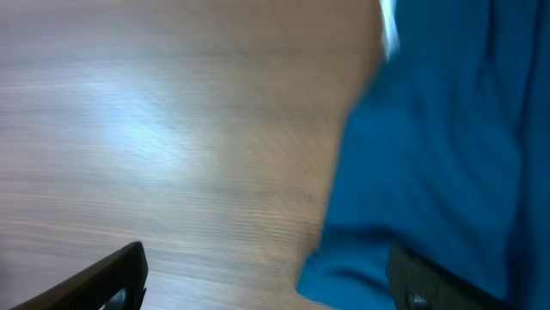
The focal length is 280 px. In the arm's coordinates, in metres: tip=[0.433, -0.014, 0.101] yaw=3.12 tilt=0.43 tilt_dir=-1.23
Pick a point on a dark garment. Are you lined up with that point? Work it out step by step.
Dark garment: pixel (442, 185)
Spot straight below the gripper: (297, 196)
Gap right in the image ≈ 0.097 m
Gap up in the image ≈ 0.012 m
Image right, in the arm's axes = (cos(yaw), sin(yaw)) = (cos(3.12), sin(3.12)) = (-1.000, 0.022)
Image up, in the arm's axes = (-sin(yaw), cos(yaw)) = (-0.022, -1.000)
Move = gap right × image right + gap up × image up = 0.097 × (-1.000, 0.022) + 0.012 × (-0.022, -1.000) = (-0.097, -0.010) m
Goal = tip + move = (0.433, -0.014) + (-0.097, -0.010) = (0.336, -0.024) m
Length of the move = √((-0.097)² + (-0.010)²) = 0.098 m
Lined up (within 0.02 m)? 0.098 ≥ 0.02, so no
